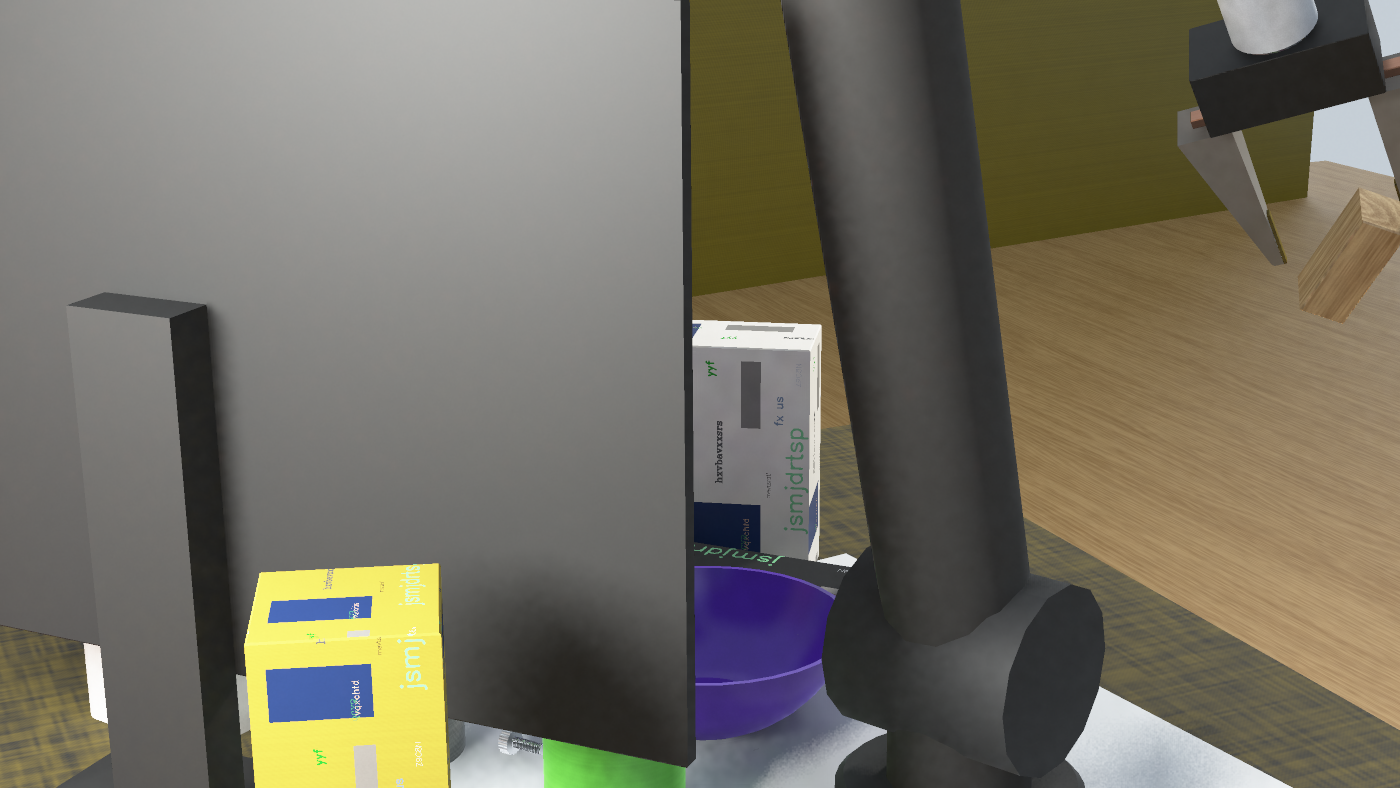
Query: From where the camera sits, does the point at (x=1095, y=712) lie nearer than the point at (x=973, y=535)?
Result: no
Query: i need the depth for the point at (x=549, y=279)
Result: about 81.5 centimetres
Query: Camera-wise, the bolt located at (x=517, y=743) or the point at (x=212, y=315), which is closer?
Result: the point at (x=212, y=315)
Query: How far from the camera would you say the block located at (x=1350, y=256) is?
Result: about 123.2 centimetres
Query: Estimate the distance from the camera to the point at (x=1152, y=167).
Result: about 607.3 centimetres
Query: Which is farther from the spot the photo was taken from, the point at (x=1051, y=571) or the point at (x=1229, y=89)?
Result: the point at (x=1051, y=571)
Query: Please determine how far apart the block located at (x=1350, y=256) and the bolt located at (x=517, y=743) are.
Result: about 57.0 centimetres
